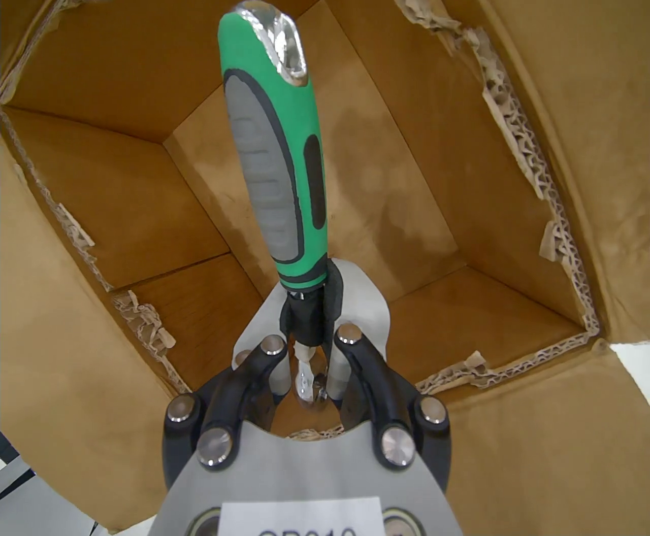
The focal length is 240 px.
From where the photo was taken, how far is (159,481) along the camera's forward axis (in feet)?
0.530

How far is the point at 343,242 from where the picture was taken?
0.876ft

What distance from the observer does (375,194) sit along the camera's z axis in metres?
0.248

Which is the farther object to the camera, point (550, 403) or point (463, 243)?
point (463, 243)

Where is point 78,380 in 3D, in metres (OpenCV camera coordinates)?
(-0.155, 0.074, 0.148)

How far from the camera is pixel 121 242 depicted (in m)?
0.177

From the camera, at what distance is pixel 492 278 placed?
0.202 meters

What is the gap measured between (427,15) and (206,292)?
0.241m

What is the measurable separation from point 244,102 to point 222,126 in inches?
9.18

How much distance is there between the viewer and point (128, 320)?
0.157 metres

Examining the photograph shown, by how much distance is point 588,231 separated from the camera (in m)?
0.089

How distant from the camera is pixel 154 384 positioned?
15.6cm

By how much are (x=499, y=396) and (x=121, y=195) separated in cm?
29.4

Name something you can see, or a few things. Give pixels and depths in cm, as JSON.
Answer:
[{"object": "brown floor", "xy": [399, 230], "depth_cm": 25.4}]

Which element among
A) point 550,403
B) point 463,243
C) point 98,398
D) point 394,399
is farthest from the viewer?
point 463,243

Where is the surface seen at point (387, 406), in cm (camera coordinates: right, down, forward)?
(1.8, 3.9, 6.6)

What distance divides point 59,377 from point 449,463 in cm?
22.0

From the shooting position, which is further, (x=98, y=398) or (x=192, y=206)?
(x=192, y=206)
